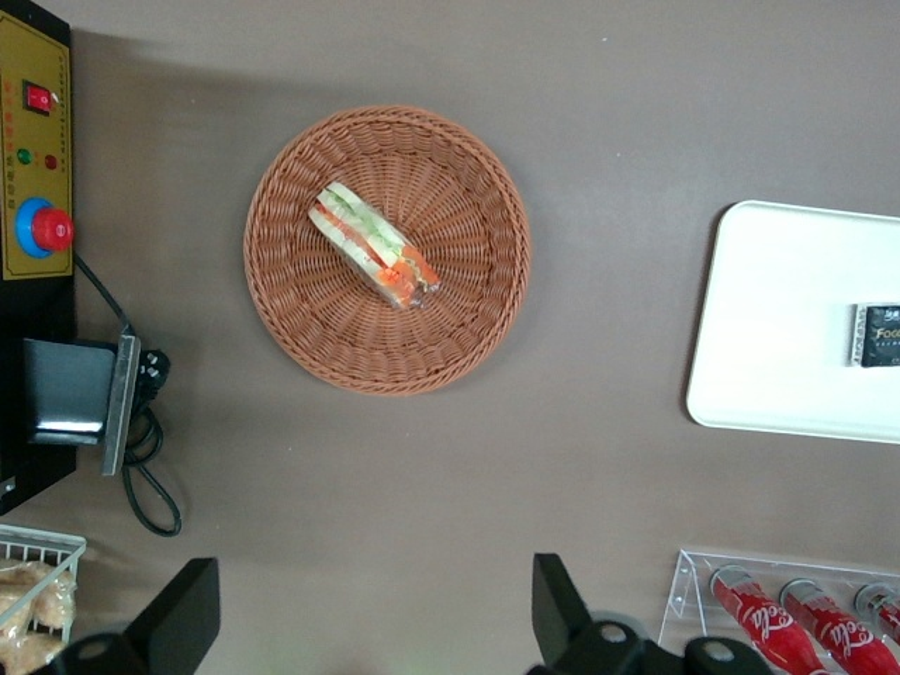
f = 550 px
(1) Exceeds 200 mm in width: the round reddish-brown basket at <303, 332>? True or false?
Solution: true
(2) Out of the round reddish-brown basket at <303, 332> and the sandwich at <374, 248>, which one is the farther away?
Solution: round reddish-brown basket
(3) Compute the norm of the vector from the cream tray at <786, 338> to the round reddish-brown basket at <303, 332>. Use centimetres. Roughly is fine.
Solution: 56
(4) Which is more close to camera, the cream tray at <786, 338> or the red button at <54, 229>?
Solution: red button
